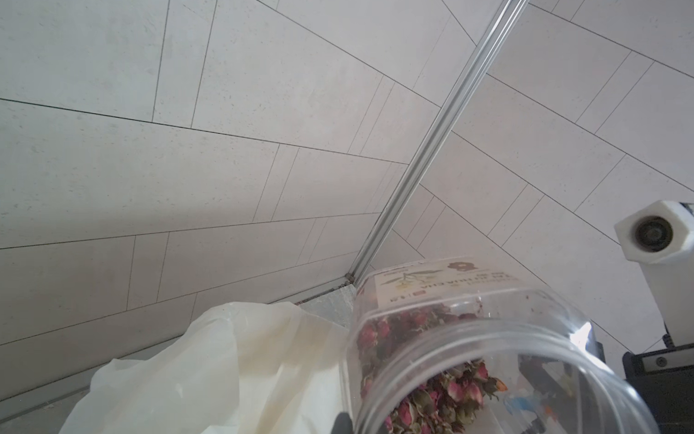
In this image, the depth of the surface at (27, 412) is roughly 348 mm.
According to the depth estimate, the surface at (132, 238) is 368 mm from the camera.
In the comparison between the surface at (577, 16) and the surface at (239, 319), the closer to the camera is the surface at (239, 319).
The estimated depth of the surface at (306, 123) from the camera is 442 mm.
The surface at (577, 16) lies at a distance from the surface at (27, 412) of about 968 mm.
